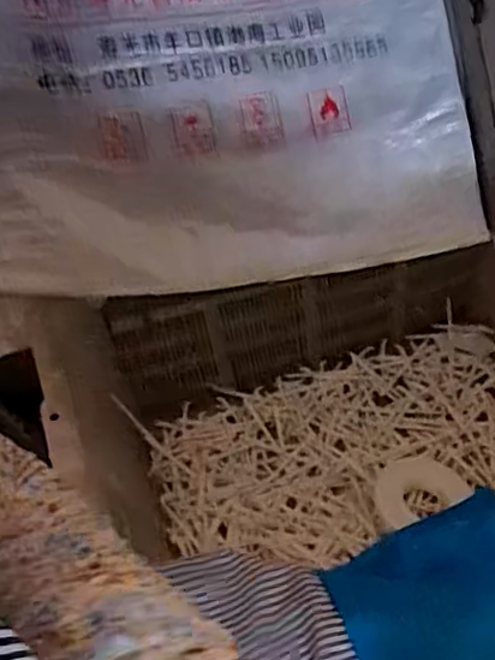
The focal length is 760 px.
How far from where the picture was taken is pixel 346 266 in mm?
883

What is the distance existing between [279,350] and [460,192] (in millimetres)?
295

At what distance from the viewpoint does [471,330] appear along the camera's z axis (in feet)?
3.343

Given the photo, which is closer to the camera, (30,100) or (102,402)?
(30,100)

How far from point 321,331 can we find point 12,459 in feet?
2.191

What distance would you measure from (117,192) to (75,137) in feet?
0.237

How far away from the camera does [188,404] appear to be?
1.018 meters

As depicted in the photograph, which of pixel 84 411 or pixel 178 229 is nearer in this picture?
pixel 178 229

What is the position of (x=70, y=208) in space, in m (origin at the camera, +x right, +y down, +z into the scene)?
(-0.182, -0.123, 0.850)

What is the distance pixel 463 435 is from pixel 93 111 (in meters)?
0.591

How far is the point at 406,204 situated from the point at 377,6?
8.44 inches

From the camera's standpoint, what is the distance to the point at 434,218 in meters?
0.859

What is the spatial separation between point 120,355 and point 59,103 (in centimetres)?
28.0

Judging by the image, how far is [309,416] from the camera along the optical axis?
100.6 centimetres

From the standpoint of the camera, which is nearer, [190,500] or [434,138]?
[434,138]

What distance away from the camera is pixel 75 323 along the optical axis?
0.868 metres

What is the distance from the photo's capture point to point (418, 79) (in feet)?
2.819

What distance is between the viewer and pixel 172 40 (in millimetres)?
858

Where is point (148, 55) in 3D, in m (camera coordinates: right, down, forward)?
(-0.101, -0.287, 0.871)

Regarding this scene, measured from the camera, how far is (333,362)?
1030 millimetres

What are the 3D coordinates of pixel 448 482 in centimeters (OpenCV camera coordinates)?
(25.9, 19.6, 93.7)
